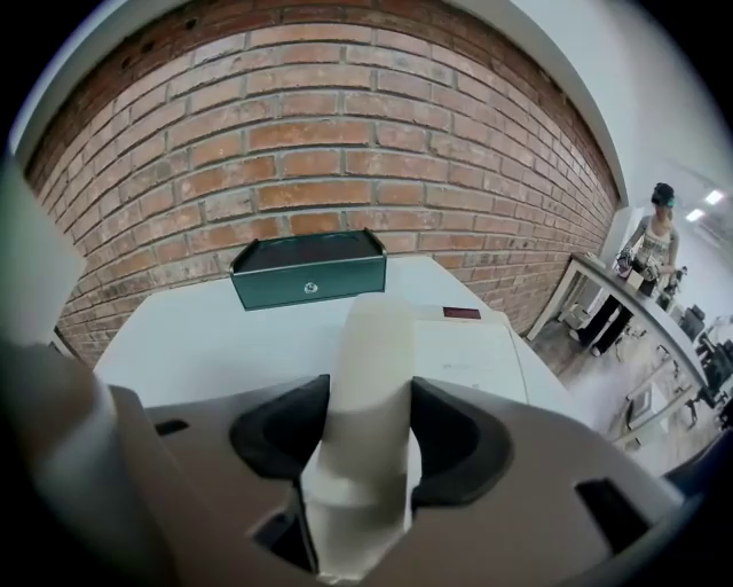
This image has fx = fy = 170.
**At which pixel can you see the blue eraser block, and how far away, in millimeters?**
There isn't a blue eraser block in this view.

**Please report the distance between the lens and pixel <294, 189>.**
It's about 298mm away.

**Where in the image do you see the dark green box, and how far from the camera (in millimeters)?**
<309, 269>, 251mm

